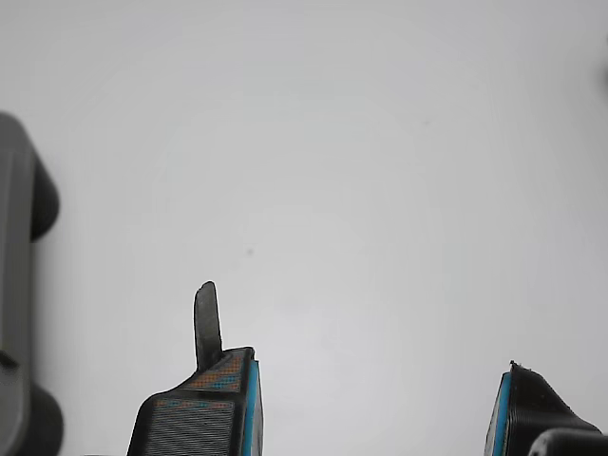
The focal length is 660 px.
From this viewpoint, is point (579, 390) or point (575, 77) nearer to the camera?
point (579, 390)

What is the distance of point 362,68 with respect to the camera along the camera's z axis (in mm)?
370

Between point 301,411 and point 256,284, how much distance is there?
0.213 feet

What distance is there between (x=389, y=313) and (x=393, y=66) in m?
0.153

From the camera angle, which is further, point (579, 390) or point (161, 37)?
point (161, 37)

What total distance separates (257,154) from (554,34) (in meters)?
0.220

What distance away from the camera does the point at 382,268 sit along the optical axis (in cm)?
31.5

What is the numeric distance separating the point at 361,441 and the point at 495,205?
0.141 metres

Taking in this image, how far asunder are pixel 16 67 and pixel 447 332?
308mm

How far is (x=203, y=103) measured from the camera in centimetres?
35.6

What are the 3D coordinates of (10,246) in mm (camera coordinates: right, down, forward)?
(-124, 1, 240)

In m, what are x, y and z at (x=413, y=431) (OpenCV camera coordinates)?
(0.044, 0.084, 0.279)

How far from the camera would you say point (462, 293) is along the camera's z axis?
1.016 ft

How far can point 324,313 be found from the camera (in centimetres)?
30.4

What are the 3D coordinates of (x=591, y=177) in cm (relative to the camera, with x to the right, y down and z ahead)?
(15.8, -3.8, 34.3)

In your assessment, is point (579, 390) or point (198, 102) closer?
point (579, 390)

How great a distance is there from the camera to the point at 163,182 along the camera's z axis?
0.332 metres

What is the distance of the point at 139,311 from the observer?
0.301 meters

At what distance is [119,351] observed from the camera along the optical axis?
0.956ft

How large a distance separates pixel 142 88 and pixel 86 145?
4.8 cm

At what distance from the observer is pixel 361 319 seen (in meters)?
0.303
